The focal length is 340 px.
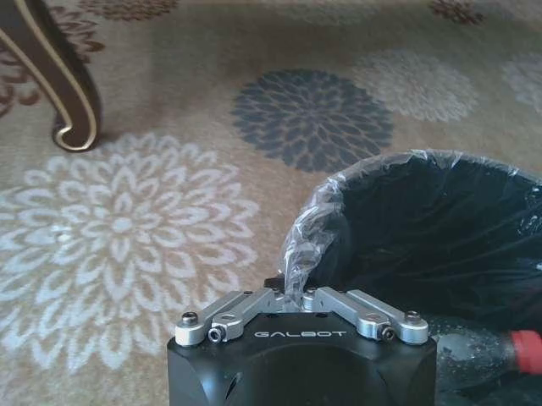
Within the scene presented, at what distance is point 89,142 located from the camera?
0.63 meters

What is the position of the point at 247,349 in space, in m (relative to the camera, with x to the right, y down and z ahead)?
(-0.009, 0.053, 0.125)

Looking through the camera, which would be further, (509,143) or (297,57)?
(297,57)

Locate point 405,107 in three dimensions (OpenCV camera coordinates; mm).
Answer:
(329, -248, 825)

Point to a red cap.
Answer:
(528,352)

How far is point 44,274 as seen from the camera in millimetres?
492

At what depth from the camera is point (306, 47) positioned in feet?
3.14

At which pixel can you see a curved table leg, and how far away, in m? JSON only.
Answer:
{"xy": [59, 94], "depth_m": 0.546}

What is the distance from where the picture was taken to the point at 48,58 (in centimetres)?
49.8

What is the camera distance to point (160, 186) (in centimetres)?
61.0

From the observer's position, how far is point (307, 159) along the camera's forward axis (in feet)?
2.25

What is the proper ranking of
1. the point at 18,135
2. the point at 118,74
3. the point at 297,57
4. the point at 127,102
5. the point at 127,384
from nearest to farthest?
1. the point at 127,384
2. the point at 18,135
3. the point at 127,102
4. the point at 118,74
5. the point at 297,57

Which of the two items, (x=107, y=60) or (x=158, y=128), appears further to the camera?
(x=107, y=60)

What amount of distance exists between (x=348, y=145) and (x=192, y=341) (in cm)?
65.5

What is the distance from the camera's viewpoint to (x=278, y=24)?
103.0 cm

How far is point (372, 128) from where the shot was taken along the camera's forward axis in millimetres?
766

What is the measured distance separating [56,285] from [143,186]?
21.2cm

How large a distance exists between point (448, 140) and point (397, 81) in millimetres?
237

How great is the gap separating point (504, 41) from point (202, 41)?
3.229ft
